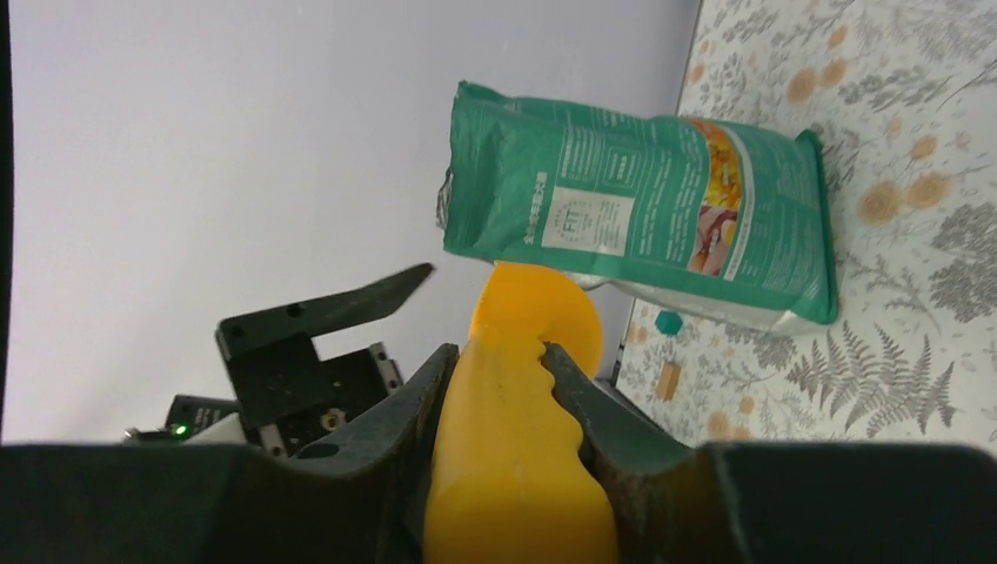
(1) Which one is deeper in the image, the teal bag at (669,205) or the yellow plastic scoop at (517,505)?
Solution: The teal bag
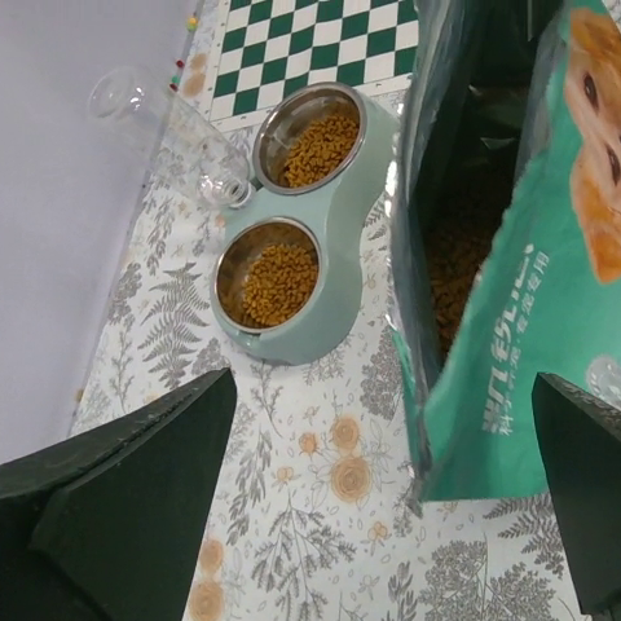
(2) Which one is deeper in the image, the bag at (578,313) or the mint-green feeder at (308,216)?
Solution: The mint-green feeder
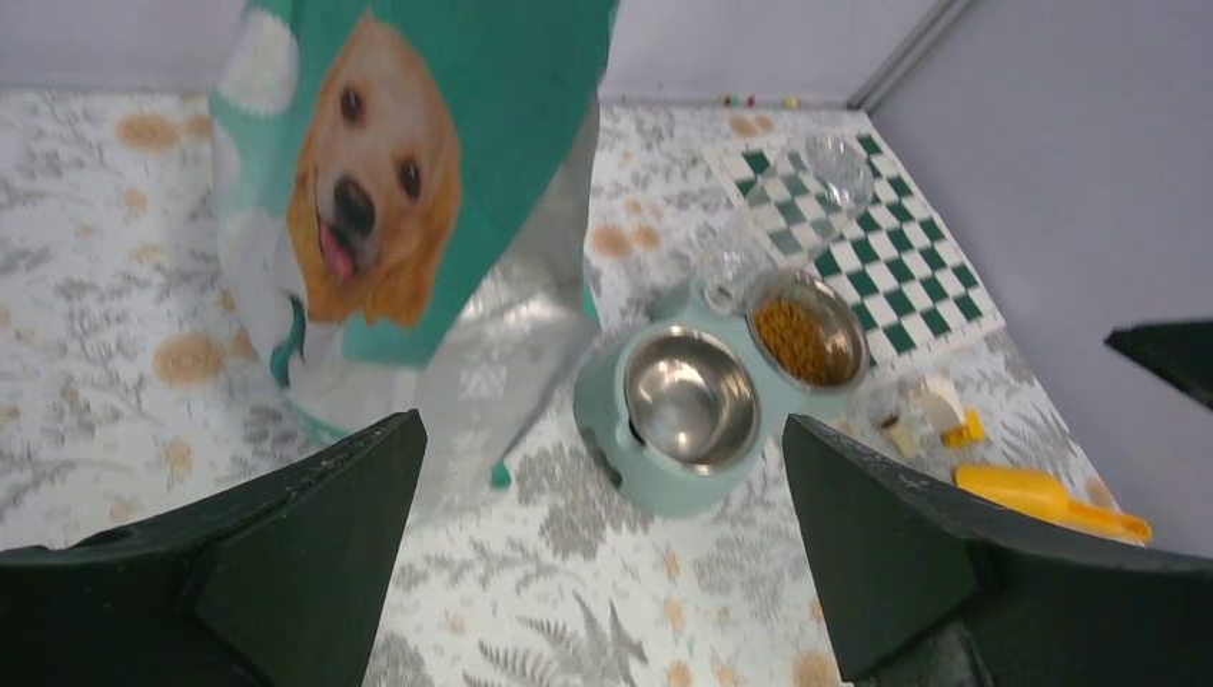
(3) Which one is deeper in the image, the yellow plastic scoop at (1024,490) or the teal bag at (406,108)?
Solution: The yellow plastic scoop
